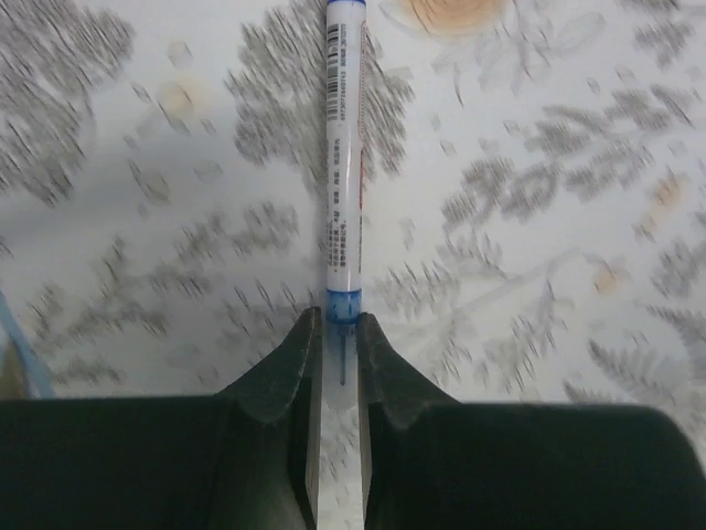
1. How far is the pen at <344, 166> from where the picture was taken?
13.6cm, roughly.
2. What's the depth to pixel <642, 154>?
The camera is 16.2cm from pixel <642, 154>.
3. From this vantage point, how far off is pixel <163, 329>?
I'd say 14.4cm.
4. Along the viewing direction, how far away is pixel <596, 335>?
Roughly 17.5cm from the viewpoint.
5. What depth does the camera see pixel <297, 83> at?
Approximately 13.5cm.
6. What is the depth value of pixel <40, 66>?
Around 12.2cm.
